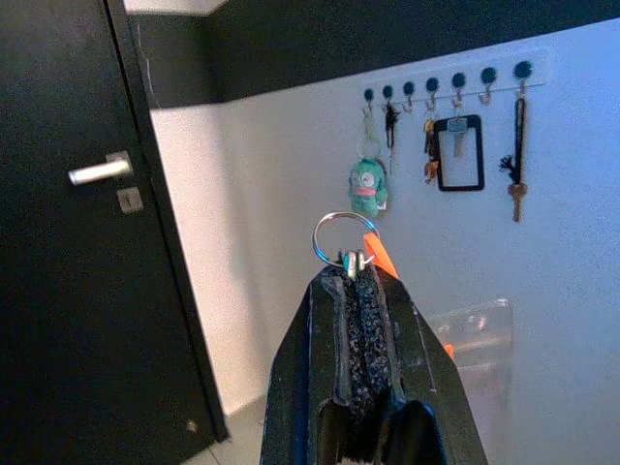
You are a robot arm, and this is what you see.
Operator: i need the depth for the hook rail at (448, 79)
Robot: About 0.568 m
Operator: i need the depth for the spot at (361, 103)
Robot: About 0.708 m
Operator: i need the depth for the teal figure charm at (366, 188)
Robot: About 0.713 m
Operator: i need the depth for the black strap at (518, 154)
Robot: About 0.502 m
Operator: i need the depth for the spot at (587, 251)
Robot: About 0.462 m
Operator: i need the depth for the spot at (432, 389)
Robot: About 0.069 m
